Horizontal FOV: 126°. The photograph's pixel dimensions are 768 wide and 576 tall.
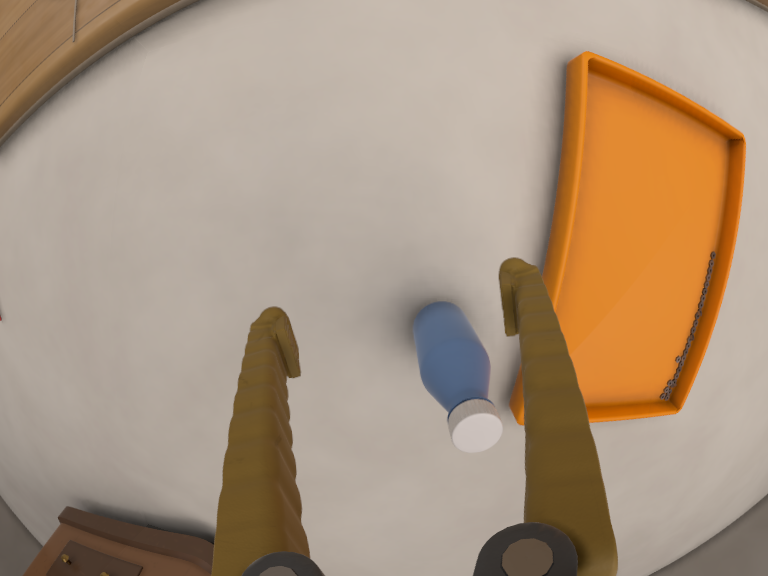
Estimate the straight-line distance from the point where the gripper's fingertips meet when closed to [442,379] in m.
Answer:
0.06

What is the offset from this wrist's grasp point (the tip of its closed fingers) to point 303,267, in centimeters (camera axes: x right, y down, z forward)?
(-9.2, -3.6, 12.4)

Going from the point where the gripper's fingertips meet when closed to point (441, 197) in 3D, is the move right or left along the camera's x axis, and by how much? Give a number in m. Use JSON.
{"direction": "right", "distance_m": 0.049}

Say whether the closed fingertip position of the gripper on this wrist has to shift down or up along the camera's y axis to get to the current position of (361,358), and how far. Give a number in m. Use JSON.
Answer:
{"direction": "down", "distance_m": 0.064}

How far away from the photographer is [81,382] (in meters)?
0.41

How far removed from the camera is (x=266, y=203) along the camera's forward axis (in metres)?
0.34

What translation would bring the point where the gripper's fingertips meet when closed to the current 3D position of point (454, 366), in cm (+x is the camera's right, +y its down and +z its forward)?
(4.4, 4.3, 1.5)

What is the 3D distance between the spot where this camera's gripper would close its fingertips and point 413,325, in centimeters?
13.6

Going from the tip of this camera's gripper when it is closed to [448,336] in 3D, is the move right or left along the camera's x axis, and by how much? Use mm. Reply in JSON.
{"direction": "right", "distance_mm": 45}

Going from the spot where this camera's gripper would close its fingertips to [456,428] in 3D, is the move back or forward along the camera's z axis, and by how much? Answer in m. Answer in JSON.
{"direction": "back", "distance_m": 0.033}

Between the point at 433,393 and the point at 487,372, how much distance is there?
0.146 ft

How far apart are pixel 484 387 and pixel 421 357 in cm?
6.6

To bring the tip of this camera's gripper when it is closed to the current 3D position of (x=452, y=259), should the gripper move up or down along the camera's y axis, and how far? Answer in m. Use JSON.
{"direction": "up", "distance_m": 0.044}

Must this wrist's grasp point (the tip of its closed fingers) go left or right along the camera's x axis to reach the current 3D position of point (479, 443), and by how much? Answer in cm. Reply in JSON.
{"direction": "right", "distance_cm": 5.4}

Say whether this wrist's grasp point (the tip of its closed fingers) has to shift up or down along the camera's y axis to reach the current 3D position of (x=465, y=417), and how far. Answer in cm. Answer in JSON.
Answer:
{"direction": "down", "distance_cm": 6.4}

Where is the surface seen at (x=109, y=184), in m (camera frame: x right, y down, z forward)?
(-0.342, -0.129, 0.328)

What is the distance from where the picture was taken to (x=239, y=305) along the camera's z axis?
14.56 inches

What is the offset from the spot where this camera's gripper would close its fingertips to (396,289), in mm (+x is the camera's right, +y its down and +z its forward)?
(5, -13, 130)

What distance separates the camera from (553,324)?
0.434ft

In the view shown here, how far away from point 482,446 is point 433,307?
0.549 feet
